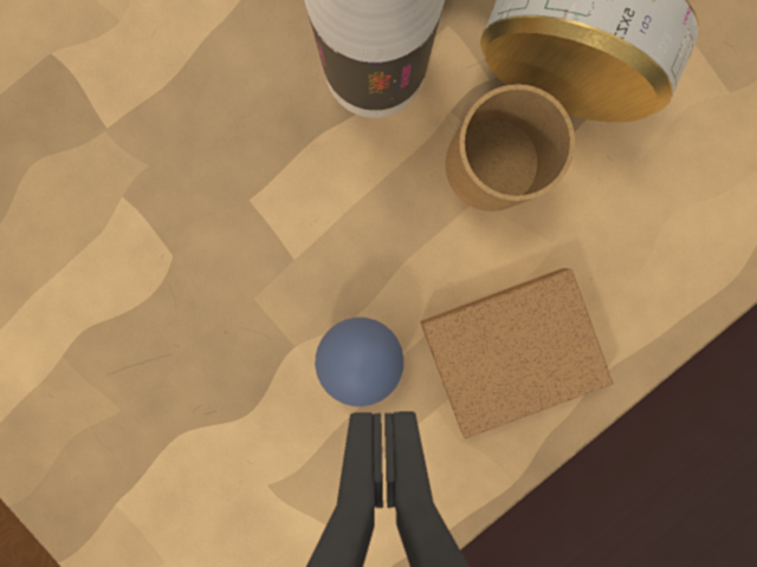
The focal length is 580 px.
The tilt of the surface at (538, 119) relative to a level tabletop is 90°.
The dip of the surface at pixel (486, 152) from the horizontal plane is 0°.
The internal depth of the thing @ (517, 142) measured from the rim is 50mm.
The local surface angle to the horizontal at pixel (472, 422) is 0°.
